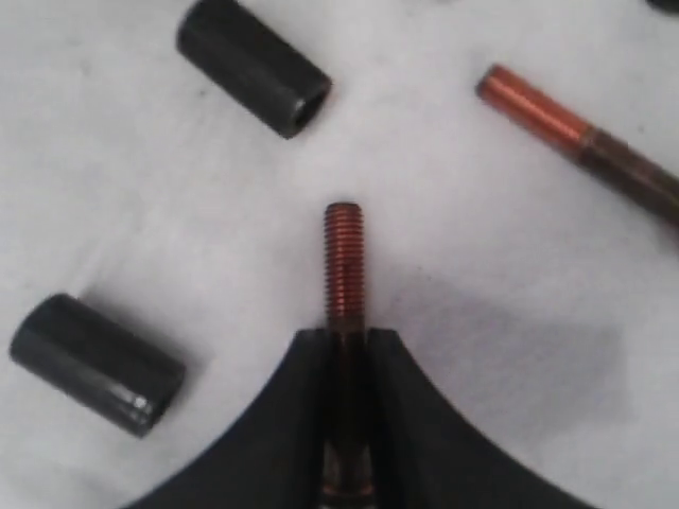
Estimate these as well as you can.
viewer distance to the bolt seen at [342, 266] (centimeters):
10.7
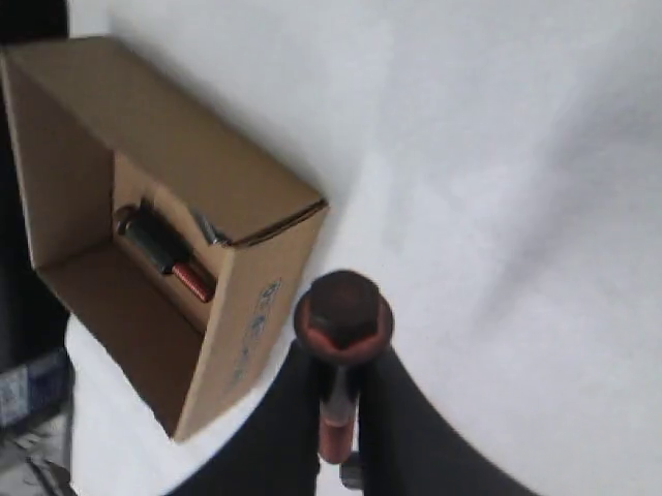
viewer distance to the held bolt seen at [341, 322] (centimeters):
8.3
